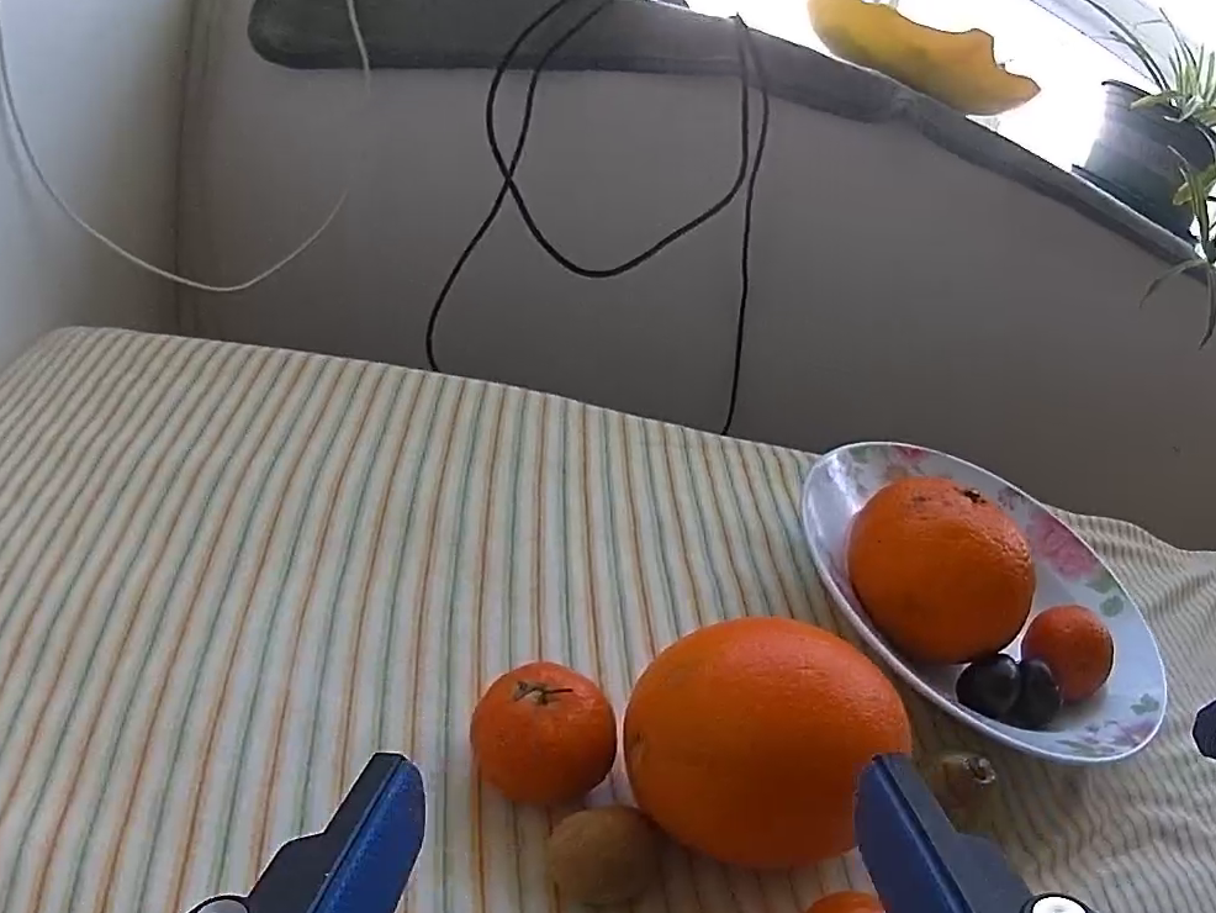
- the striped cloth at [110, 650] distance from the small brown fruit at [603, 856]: 15.2 centimetres
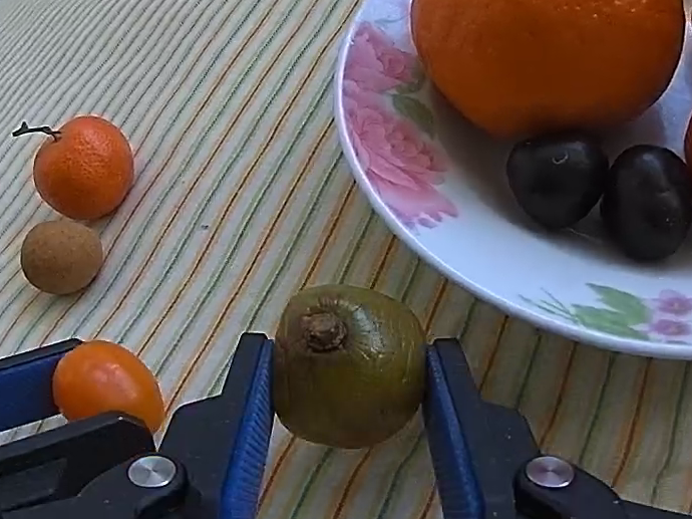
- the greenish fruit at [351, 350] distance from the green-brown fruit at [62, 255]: 11.6 centimetres
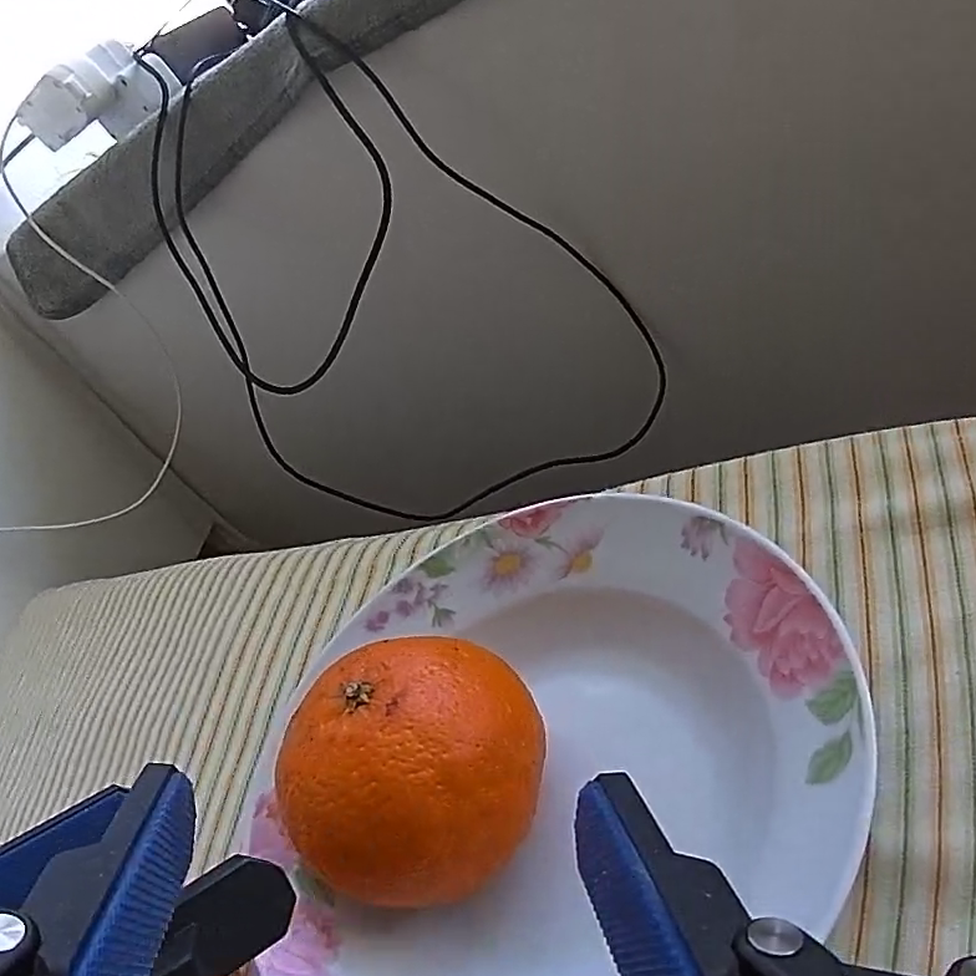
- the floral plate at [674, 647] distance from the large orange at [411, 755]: 8.1 centimetres
